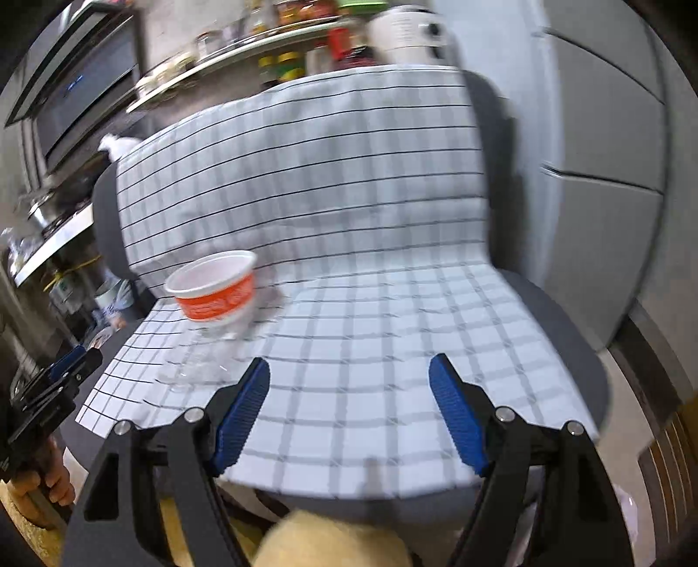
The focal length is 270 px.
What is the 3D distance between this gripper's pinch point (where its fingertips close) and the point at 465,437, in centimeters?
6.9

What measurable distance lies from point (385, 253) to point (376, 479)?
0.339 metres

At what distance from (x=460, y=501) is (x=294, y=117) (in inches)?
19.97

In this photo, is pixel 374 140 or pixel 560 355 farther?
pixel 374 140

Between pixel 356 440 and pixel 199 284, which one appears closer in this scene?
pixel 356 440

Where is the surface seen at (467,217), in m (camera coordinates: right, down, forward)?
(0.192, -0.124, 0.391)

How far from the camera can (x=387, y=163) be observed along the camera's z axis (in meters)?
0.371

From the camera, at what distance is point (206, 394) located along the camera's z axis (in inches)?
10.34

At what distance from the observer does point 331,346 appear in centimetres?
31.1

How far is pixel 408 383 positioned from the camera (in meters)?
0.252

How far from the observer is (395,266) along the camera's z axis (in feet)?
1.456

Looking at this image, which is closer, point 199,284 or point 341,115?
point 341,115

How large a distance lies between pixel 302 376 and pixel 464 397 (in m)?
0.222

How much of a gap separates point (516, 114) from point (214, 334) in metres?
0.689

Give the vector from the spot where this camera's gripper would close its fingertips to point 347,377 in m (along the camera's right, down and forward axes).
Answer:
(-0.002, 0.049, 0.142)

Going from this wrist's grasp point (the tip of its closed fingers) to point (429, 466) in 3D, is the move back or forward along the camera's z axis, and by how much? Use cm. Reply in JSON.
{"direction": "forward", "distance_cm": 4.6}

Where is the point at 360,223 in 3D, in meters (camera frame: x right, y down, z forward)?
(0.019, -0.112, 0.416)

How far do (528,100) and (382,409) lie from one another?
0.568 m

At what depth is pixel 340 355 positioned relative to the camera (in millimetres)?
300

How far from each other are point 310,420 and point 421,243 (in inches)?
12.44

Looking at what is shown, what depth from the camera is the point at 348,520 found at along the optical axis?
162mm

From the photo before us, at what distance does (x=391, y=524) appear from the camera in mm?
154

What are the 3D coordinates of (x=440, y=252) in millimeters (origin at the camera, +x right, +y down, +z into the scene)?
(153, -70, 426)

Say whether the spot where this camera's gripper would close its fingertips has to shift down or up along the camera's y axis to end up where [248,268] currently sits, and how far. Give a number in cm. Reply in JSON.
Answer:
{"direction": "up", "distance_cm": 7.3}

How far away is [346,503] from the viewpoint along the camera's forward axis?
0.165m
